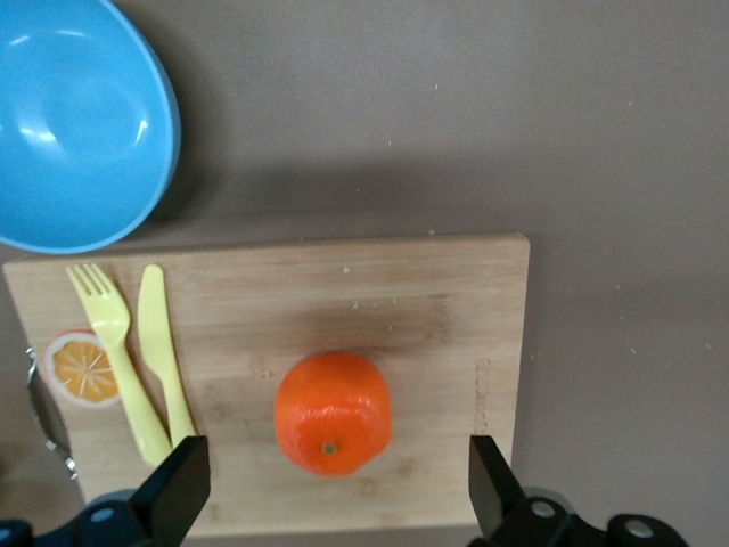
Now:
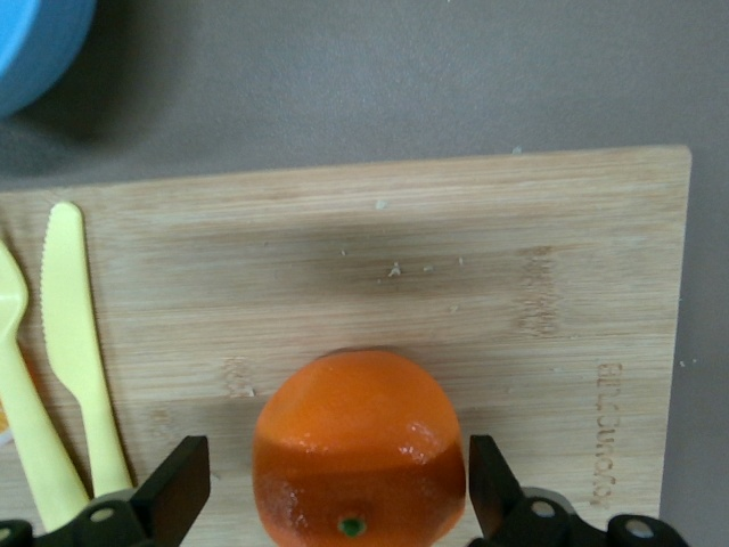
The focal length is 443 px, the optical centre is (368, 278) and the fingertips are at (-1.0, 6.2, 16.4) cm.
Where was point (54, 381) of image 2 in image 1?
[145, 367]
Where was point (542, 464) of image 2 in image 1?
[443, 415]
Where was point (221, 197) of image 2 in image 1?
[250, 263]
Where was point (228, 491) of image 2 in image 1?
[253, 431]
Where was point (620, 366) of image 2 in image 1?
[488, 360]
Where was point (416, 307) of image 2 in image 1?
[368, 326]
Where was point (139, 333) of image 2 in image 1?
[198, 340]
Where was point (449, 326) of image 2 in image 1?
[387, 337]
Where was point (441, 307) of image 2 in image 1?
[382, 326]
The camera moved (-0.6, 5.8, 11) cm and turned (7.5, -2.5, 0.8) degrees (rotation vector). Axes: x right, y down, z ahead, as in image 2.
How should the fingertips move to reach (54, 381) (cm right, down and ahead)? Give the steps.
Match in image 1: (145, 367)
Lens distortion: small
Without the rotation = (145, 367) rotated by (-7.5, 2.5, -0.8) degrees = (163, 430)
Disparity in x = 163 − 54 = 109 px
Pixels from centre = 163 − 368 = -205 px
Depth = (focal length × move right − pixels from centre × move ahead) / disparity = (443 × (-0.6) − (-205) × 11) / 109 = (-265.8 − (-2255)) / 109 = 1989.2 / 109 = 18.2 cm
Right of the camera = (x − centre x) × depth / focal length = (54 − 368) × 18.2 / 443 = -12.9 cm
Down from the camera = (y − centre y) × depth / focal length = (381 − 278) × 18.2 / 443 = 4.2 cm
Offset = (right, down, depth) − fingertips = (-12.9, 4.2, 18.2) − (-1.0, 6.2, 16.4) = (-11.9, -2.0, 1.8) cm
Between the fingers? no
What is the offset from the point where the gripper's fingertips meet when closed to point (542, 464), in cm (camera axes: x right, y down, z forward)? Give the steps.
Match in image 1: (443, 415)
Lens distortion: small
Without the rotation = (443, 415) rotated by (-7.5, 2.5, -0.8) degrees = (470, 482)
Disparity in x = 470 − 542 = -72 px
Pixels from centre = 470 − 368 = 102 px
Depth = (focal length × move right − pixels from centre × move ahead) / disparity = (443 × (-0.6) − 102 × 11) / (-72) = (-265.8 − 1122) / (-72) = -1387.8 / (-72) = 19.3 cm
Right of the camera ≈ 7.7 cm
Down from the camera ≈ 8.2 cm
Offset = (right, down, depth) − fingertips = (7.7, 8.2, 19.3) − (-1.0, 6.2, 16.4) = (8.7, 2.0, 2.9) cm
Between the fingers? no
